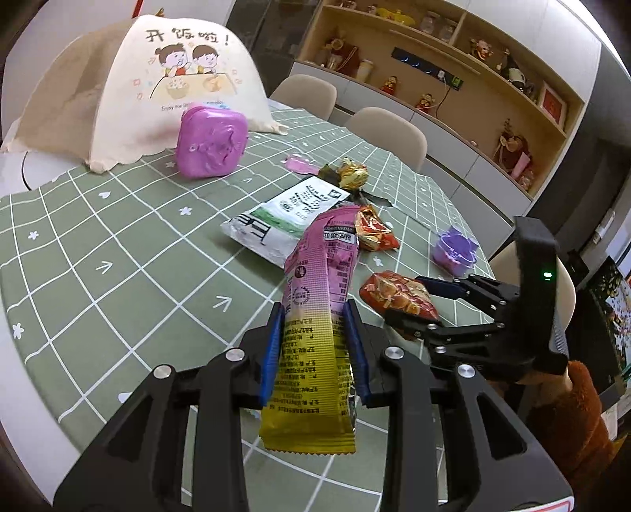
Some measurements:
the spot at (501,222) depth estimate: 105.3 cm
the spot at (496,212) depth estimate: 105.2 cm
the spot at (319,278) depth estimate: 10.9 cm
